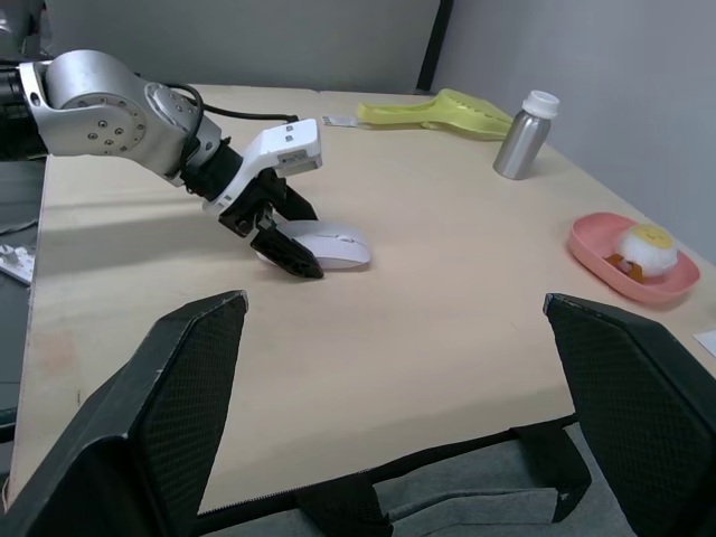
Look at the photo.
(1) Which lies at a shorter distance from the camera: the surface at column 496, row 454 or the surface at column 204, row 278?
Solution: The surface at column 496, row 454 is closer to the camera.
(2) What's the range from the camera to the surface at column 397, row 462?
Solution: Depth: 24.5 cm.
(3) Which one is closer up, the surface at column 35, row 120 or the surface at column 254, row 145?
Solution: The surface at column 35, row 120, I think.
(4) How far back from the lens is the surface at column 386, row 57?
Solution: Maybe 81.5 cm.
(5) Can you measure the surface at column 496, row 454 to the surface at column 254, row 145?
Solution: The distance is about 28.1 cm.
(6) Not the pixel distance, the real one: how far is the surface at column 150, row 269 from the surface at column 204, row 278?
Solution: About 4.1 cm, straight-line.
